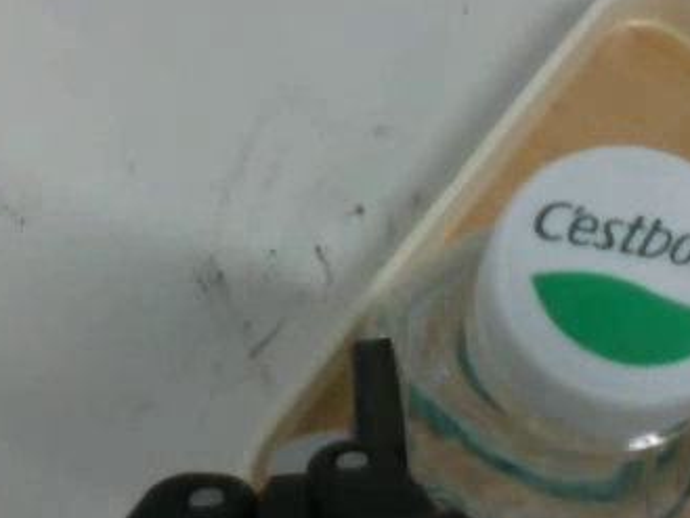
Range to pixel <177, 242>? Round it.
~14 inches.
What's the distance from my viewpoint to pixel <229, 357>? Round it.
~14 inches.
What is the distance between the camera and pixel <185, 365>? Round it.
~14 inches.
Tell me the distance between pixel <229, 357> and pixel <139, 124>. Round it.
~3 inches.
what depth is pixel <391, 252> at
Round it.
~14 inches.
